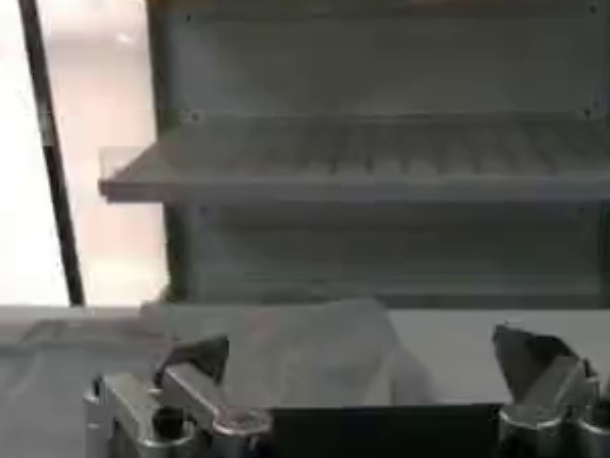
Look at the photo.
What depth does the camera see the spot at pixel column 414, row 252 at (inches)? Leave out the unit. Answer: 55.8
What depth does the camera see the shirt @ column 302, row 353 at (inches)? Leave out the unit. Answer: 17.5
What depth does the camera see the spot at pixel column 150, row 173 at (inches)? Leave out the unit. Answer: 43.3
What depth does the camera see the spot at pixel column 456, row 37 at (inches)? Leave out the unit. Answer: 50.1
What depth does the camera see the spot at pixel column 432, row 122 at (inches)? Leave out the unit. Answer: 50.7
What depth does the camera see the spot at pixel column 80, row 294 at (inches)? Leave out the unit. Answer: 42.5
